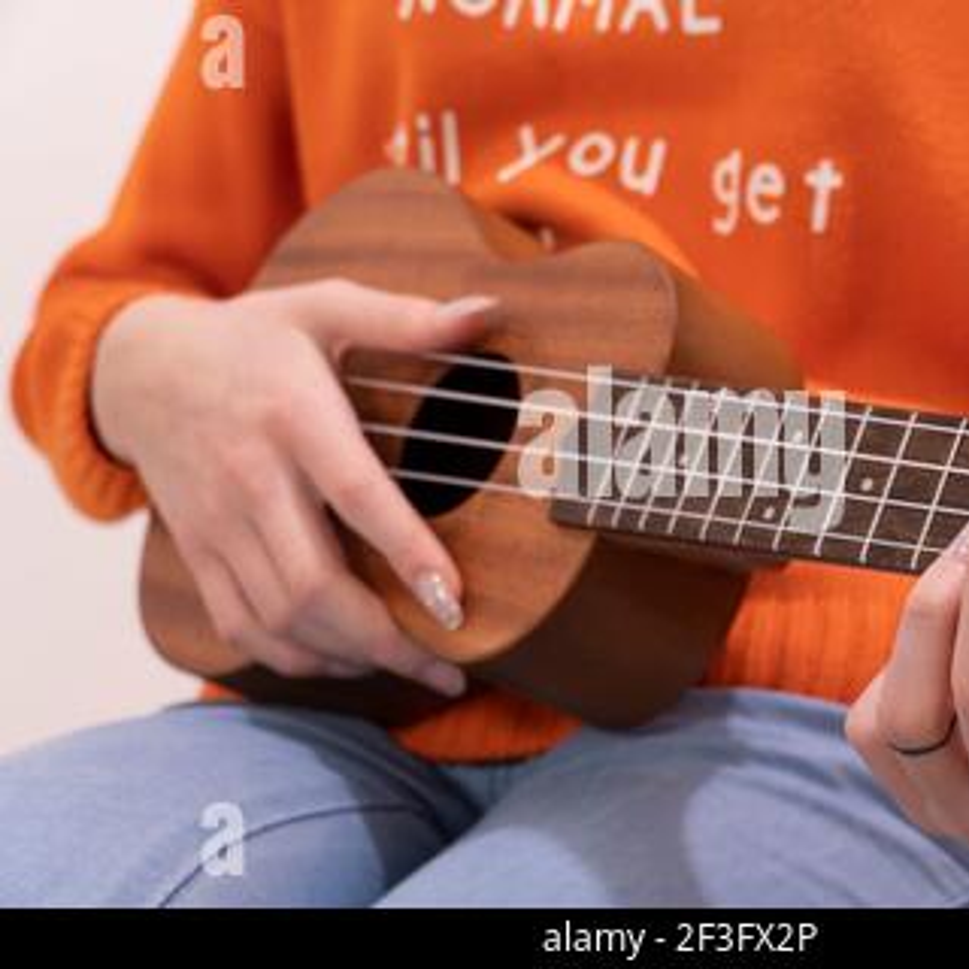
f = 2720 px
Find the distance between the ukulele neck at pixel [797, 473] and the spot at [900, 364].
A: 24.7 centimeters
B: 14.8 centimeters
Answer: B: 14.8 centimeters
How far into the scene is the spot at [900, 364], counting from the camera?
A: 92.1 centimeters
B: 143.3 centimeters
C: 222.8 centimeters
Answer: A: 92.1 centimeters
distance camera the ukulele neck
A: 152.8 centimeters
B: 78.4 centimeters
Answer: B: 78.4 centimeters
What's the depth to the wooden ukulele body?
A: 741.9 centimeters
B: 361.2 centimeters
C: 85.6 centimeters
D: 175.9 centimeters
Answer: C: 85.6 centimeters
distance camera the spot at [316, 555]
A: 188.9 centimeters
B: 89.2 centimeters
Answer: B: 89.2 centimeters
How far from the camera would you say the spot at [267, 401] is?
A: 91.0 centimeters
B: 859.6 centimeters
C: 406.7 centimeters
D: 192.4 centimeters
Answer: A: 91.0 centimeters
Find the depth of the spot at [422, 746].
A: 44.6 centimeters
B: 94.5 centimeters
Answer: B: 94.5 centimeters
